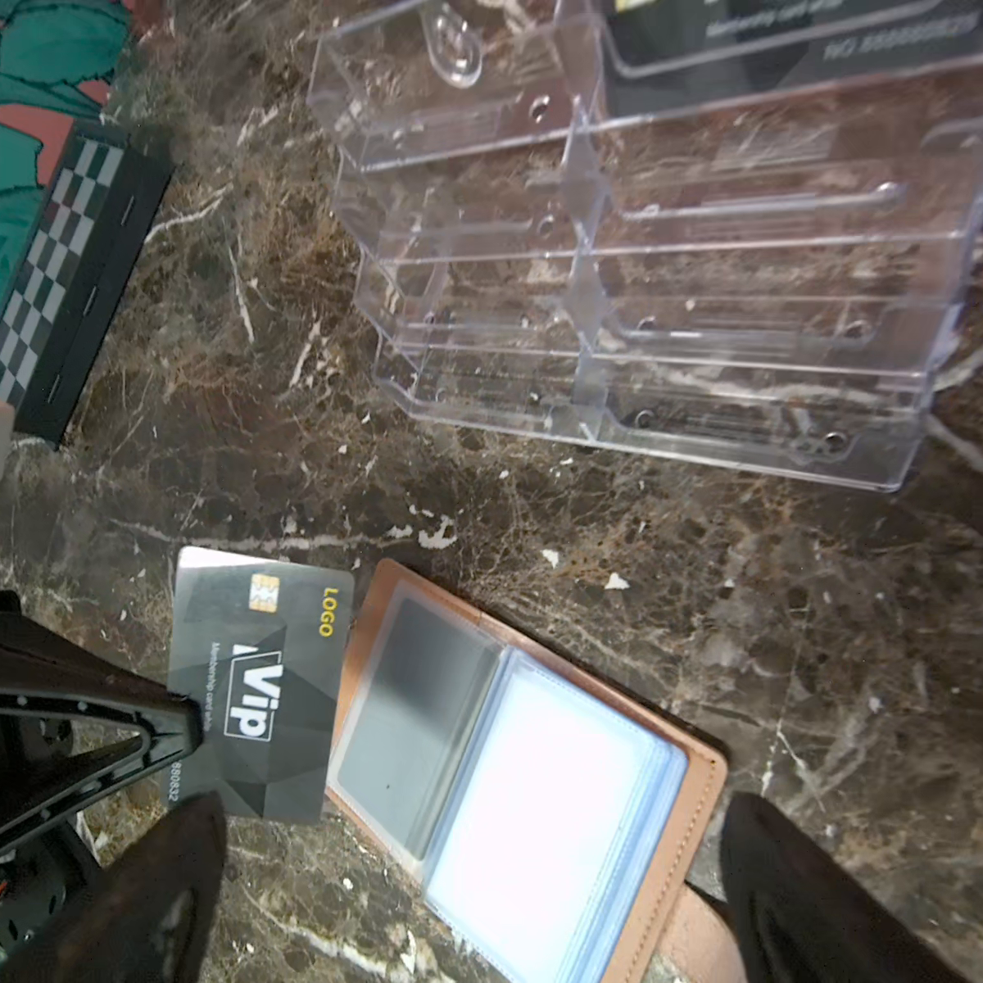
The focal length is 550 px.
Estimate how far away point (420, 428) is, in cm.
27.0
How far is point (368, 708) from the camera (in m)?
0.247
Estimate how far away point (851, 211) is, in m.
0.143
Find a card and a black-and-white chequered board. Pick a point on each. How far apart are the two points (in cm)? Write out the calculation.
Card: pixel (258, 612), depth ≈ 17.3 cm
Black-and-white chequered board: pixel (18, 336), depth ≈ 46.6 cm
Gap across the image ≈ 35.6 cm
Depth gap = 46.6 - 17.3 = 29.3 cm
Distance = √(gap across the image² + depth gap²) = √(35.6² + 29.3²) = 46.1 cm
